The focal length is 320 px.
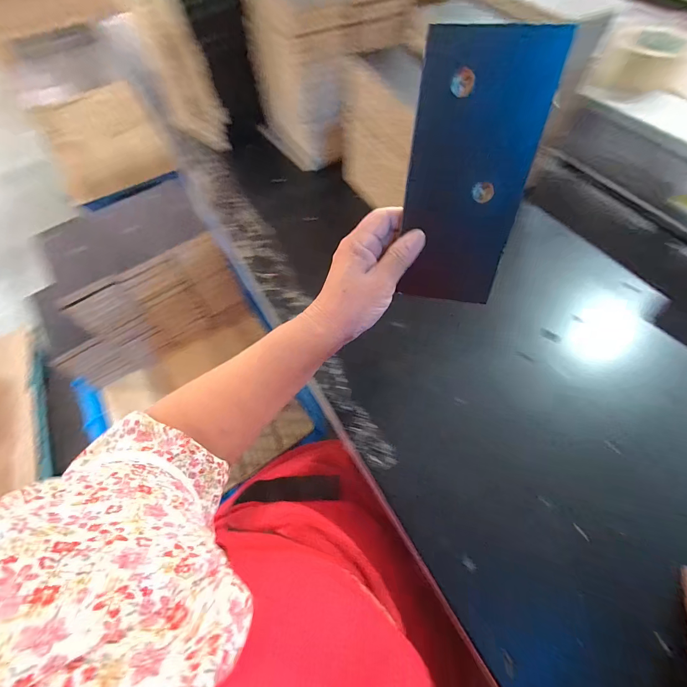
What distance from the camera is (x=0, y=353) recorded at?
1477 mm

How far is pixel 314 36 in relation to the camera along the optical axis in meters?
0.480

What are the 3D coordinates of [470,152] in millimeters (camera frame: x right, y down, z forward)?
(96, -145, 246)

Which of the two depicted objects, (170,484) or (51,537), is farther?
(170,484)

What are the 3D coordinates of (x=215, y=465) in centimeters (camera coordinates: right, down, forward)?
(-10.4, 9.9, 26.4)

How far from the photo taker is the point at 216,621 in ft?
0.445

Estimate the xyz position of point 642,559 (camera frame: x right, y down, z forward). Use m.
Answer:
(0.295, 0.213, 0.320)

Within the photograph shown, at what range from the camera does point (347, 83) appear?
491mm

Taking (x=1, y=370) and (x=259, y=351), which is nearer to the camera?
(x=259, y=351)

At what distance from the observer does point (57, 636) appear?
0.110m

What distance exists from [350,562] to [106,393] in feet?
2.255

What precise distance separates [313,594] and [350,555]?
0.334 feet

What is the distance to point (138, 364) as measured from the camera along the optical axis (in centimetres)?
73.7

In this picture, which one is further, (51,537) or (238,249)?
(238,249)

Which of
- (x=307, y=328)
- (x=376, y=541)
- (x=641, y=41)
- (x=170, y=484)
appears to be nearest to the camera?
(x=170, y=484)

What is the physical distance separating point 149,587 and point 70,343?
644 millimetres

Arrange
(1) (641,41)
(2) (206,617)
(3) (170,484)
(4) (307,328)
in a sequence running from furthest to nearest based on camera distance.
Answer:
(1) (641,41)
(4) (307,328)
(3) (170,484)
(2) (206,617)

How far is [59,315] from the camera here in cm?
57.3

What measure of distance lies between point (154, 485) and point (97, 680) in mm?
103

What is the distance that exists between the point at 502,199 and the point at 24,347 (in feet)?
6.680

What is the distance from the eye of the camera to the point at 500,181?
9.83 inches

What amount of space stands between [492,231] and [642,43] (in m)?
0.541

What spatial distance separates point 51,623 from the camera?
0.114m
